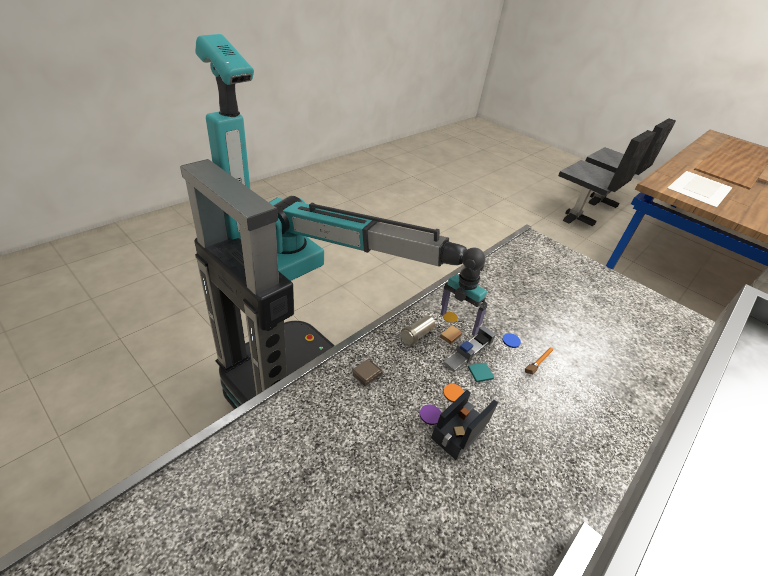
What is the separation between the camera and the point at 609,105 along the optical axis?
5.137 meters

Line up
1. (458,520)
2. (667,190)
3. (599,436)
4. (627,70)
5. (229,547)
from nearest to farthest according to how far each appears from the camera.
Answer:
(229,547), (458,520), (599,436), (667,190), (627,70)

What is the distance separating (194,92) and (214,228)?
7.459ft

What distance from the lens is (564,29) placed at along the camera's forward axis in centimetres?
514.3

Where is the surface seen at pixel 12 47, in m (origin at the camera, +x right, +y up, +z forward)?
(-2.148, 1.390, 2.489)

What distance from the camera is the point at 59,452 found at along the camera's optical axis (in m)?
2.009

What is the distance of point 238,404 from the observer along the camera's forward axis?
2097 millimetres

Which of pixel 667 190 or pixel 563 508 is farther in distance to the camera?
pixel 667 190

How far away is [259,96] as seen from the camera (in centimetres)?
375.4

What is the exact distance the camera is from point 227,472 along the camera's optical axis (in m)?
1.131

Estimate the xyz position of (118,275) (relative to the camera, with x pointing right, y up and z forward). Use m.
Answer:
(-1.826, 0.086, 2.962)

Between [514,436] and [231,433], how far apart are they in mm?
833

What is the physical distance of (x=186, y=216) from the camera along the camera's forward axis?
11.789 feet

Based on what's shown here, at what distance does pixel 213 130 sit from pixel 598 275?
1740 mm

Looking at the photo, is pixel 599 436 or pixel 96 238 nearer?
pixel 599 436

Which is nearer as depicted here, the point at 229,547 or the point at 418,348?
the point at 229,547

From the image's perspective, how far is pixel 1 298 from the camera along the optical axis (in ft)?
8.818

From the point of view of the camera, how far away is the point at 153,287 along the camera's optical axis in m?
2.910

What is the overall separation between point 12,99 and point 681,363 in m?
3.790

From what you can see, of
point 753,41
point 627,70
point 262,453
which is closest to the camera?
point 262,453

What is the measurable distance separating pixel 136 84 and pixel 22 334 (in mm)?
1821

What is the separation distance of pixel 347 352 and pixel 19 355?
2.102 metres

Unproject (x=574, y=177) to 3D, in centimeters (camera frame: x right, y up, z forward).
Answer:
(172.6, 100.1, 390.1)
